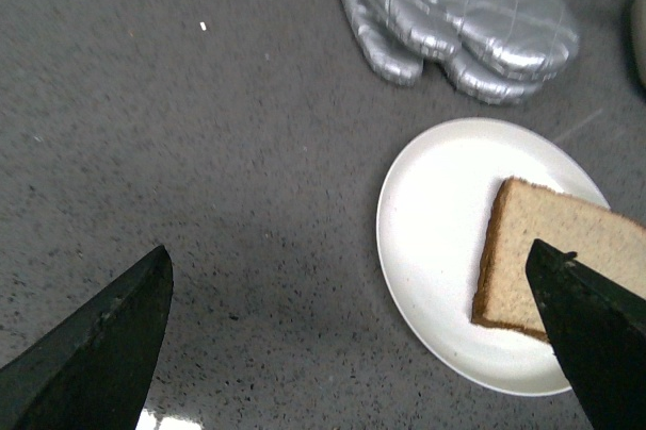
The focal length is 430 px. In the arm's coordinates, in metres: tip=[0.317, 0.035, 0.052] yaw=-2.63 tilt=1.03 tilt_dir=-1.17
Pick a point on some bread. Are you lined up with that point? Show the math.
Bread: pixel (607, 241)
Going straight down, the gripper lands at: (265, 347)
Error right in the image ≈ 0.238 m
Error up in the image ≈ 0.075 m
Image right, in the arm's axes = (cos(yaw), sin(yaw)) = (cos(-2.63), sin(-2.63)) = (-0.872, -0.490)
Image up, in the arm's axes = (-sin(yaw), cos(yaw)) = (0.490, -0.872)
Move = error right × image right + error up × image up = 0.238 × (-0.872, -0.490) + 0.075 × (0.490, -0.872) = (-0.171, -0.182) m
New position = tip + move = (0.317, 0.035) + (-0.171, -0.182) = (0.146, -0.147) m
Length of the move = √((-0.171)² + (-0.182)²) = 0.250 m
Lined up (within 0.02 m)? 0.250 ≥ 0.02, so no
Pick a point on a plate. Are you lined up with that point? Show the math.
Plate: pixel (440, 185)
Going straight down, the gripper lands at: (265, 347)
Error right in the image ≈ 0.124 m
Error up in the image ≈ 0.116 m
Image right, in the arm's axes = (cos(yaw), sin(yaw)) = (cos(-2.63), sin(-2.63)) = (-0.872, -0.490)
Image up, in the arm's axes = (-sin(yaw), cos(yaw)) = (0.490, -0.872)
Move = error right × image right + error up × image up = 0.124 × (-0.872, -0.490) + 0.116 × (0.490, -0.872) = (-0.051, -0.162) m
New position = tip + move = (0.317, 0.035) + (-0.051, -0.162) = (0.266, -0.127) m
Length of the move = √((-0.051)² + (-0.162)²) = 0.170 m
Lined up (within 0.02 m)? 0.170 ≥ 0.02, so no
